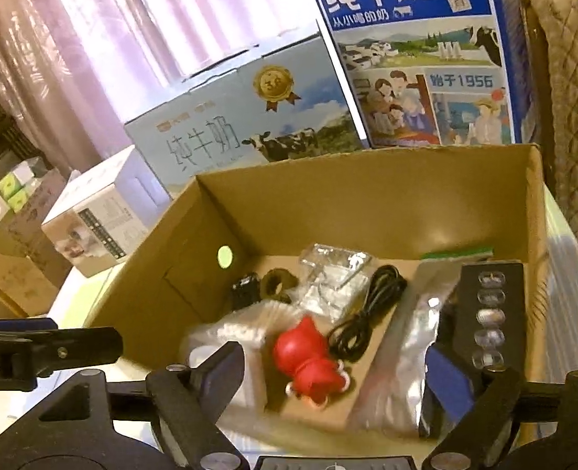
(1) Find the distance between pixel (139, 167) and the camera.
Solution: 613 millimeters
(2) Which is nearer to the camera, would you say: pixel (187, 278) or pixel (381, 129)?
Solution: pixel (187, 278)
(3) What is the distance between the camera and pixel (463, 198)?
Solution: 290 millimeters
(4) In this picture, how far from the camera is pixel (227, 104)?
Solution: 450 millimeters
